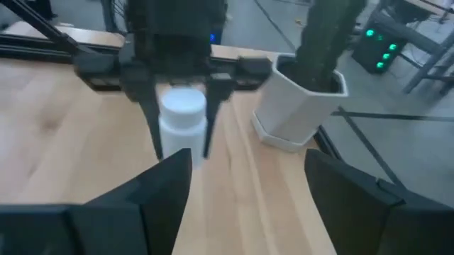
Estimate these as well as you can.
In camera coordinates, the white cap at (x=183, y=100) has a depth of 19 centimeters.
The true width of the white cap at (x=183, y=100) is 3 centimeters.
